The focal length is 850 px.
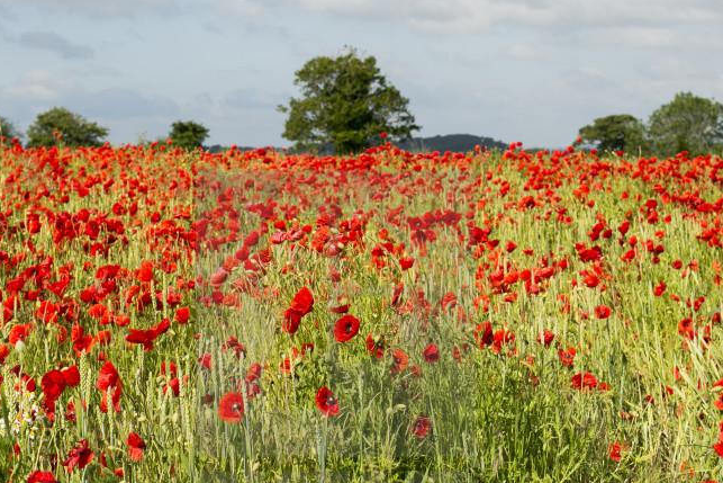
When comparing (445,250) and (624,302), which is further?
(624,302)

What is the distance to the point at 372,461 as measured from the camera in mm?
2171

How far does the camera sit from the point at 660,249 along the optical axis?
4496 millimetres

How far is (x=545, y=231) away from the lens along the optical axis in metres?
6.61

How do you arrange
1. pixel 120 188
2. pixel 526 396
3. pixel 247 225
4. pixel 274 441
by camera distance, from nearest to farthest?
pixel 274 441
pixel 526 396
pixel 247 225
pixel 120 188

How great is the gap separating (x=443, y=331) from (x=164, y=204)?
14.3 ft

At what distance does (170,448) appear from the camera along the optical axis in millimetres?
2285

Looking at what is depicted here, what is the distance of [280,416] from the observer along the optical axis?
7.61ft

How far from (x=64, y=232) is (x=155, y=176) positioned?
140 inches

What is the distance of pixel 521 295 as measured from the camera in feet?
13.4

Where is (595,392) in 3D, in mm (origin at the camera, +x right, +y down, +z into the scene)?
(834, 540, 3027)

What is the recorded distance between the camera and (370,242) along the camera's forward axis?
339 cm

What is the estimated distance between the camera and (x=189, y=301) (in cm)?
409

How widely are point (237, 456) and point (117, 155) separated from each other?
8516 mm

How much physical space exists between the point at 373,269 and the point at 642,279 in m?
2.69

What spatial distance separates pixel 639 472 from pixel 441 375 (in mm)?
705

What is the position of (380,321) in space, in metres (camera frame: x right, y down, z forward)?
(0.06, 0.25, 2.66)

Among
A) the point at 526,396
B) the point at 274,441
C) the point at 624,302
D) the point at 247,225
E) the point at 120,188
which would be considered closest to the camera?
the point at 274,441

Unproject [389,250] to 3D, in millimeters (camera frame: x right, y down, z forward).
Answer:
(106, 36, 3243)

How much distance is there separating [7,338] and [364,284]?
1373mm

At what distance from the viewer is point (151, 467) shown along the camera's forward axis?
2325 mm

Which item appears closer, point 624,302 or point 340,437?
point 340,437

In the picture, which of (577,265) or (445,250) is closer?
(445,250)
